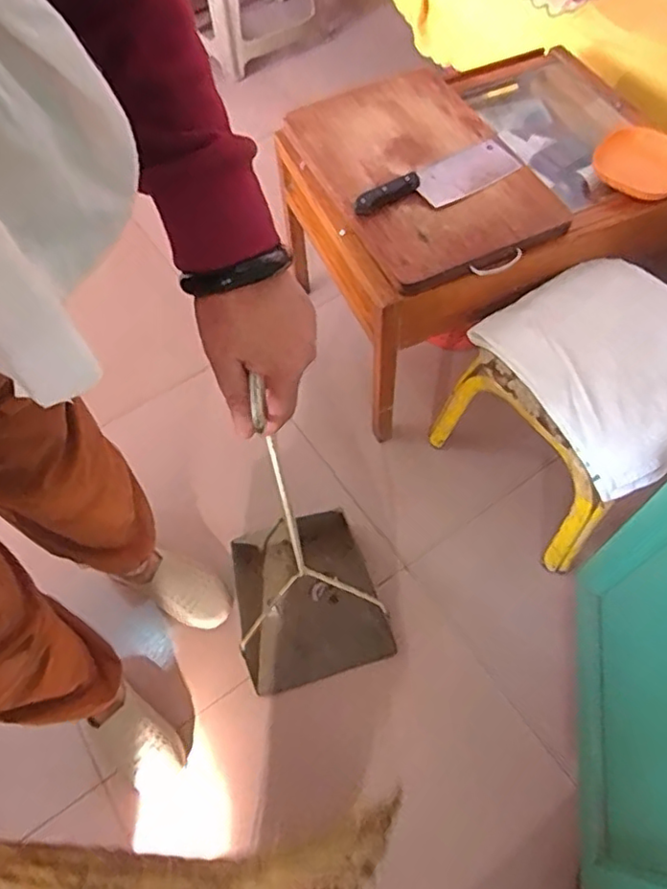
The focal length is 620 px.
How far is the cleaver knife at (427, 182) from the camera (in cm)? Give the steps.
Opposite edges: (361, 217), (514, 154)
Actual size parallel to the image plane ≈ 25.1 cm
Apparent size = sqrt((514 - 361)^2 + (217 - 154)^2) = 165 px
Depth = focal length * actual size / apparent size = 620 * 25.1 / 165 = 94.3 cm
